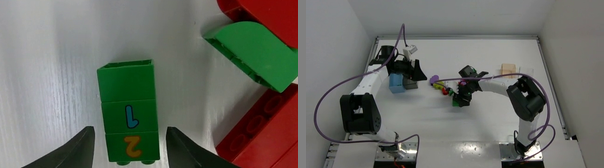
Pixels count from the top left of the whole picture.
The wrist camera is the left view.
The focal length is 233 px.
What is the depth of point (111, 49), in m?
0.156
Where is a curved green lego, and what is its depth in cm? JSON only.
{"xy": [256, 54], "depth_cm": 11.9}
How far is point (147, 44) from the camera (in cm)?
15.3
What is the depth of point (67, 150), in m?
0.102
